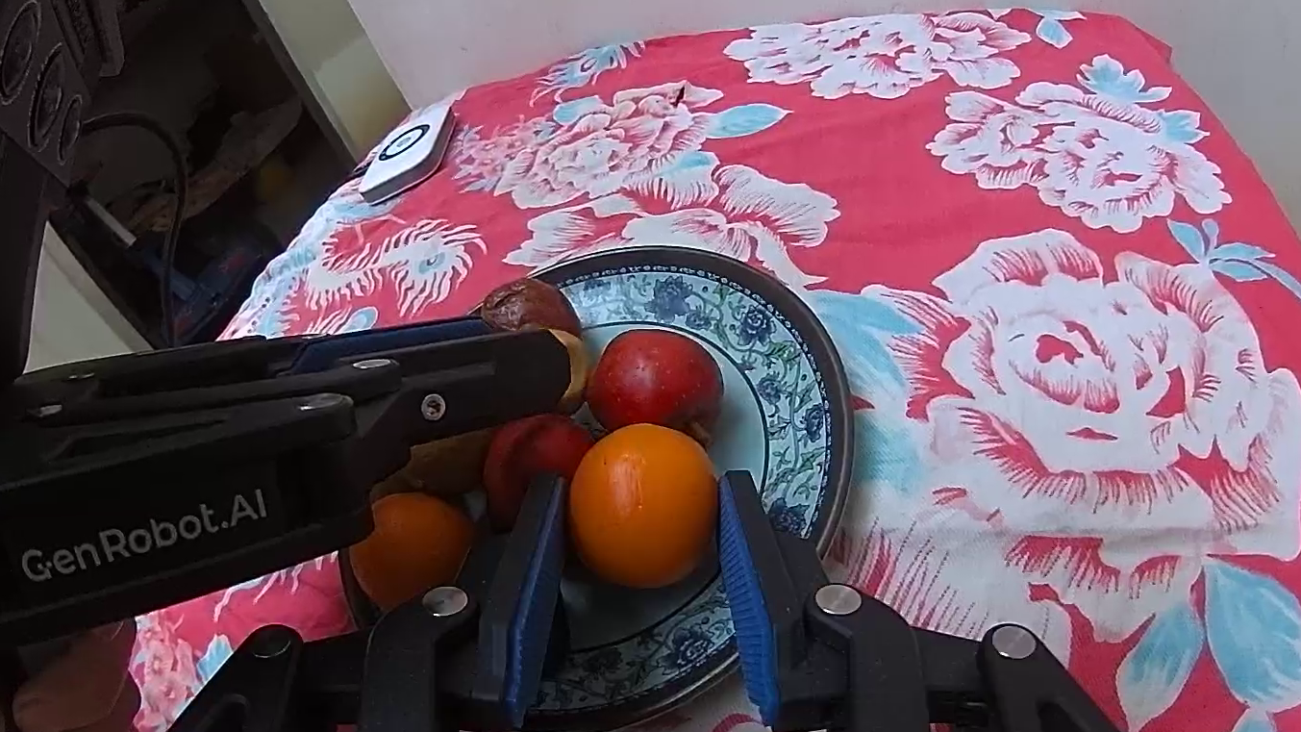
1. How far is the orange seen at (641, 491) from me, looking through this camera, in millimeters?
About 108 millimeters
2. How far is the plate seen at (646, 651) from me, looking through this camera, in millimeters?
About 115 millimeters
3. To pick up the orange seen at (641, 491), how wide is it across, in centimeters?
About 2.9 centimeters
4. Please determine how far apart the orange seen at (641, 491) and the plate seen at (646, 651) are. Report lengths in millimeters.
About 40 millimeters
